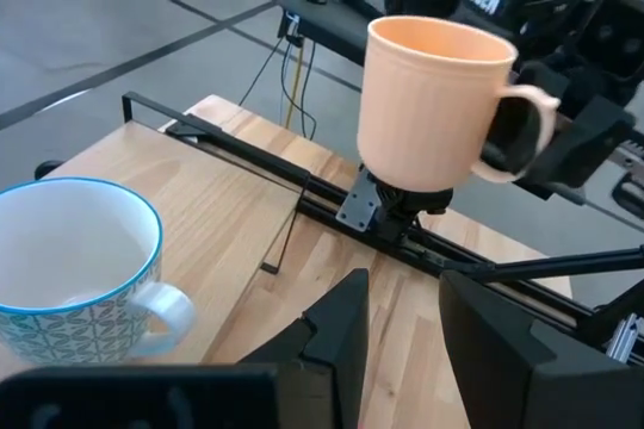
fingertips → the small orange mug at x=433, y=101 (cm):
13
